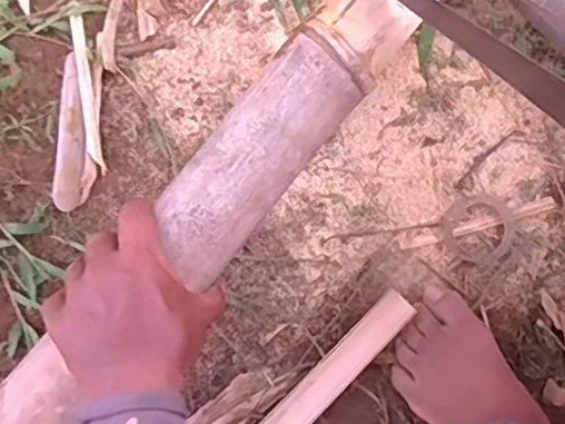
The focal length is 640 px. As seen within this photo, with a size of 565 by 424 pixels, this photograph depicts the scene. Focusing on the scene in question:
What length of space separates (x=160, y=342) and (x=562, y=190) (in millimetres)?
418

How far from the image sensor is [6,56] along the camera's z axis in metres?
0.678

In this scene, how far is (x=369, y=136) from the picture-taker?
64.8 centimetres

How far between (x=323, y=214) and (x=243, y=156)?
0.182 m

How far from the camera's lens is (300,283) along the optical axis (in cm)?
63.9

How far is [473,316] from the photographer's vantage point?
58.5 centimetres

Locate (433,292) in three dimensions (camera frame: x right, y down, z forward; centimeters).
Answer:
(14.7, 7.7, 60.7)

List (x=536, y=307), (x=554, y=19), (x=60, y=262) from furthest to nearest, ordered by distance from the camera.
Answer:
(x=60, y=262)
(x=536, y=307)
(x=554, y=19)

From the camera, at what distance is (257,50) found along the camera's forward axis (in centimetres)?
67.9

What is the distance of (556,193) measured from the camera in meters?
0.617

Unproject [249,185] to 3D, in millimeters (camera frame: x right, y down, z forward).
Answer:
(-23, -21, 485)

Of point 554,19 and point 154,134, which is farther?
point 154,134

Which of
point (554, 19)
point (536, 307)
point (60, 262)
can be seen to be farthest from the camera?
point (60, 262)

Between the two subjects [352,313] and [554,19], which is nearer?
[554,19]

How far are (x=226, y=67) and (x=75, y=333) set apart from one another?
33.5 cm

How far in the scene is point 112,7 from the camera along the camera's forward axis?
695mm

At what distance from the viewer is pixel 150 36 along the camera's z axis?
0.698 metres

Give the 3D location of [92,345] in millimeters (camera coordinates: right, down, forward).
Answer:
(-120, 85, 441)

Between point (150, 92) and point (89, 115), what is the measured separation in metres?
0.064

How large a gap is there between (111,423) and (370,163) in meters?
0.359

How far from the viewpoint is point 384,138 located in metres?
0.645

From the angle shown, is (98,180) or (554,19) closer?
(554,19)

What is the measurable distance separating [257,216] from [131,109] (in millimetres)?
258
